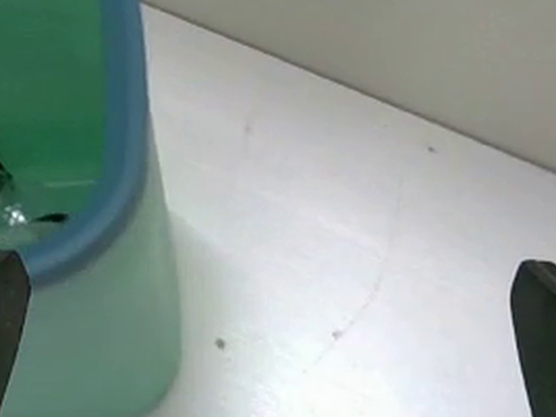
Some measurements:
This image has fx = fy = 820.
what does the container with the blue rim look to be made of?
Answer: plastic
Could you estimate how far the bin @ x=98, y=324 is from the camera, in centimetres? Just the number.
Answer: 34.3
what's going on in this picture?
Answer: a pale green container with a blue rim sits on a white surface next to a plain wall, with dark gripper fingers poking in at both sides.
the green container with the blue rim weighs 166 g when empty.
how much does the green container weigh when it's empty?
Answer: 166 g
From this vantage point, how far off is the point at x=303, y=208, in centimetres? Just the number.
Answer: 56.6
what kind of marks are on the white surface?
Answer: small dark specks and faint scratches
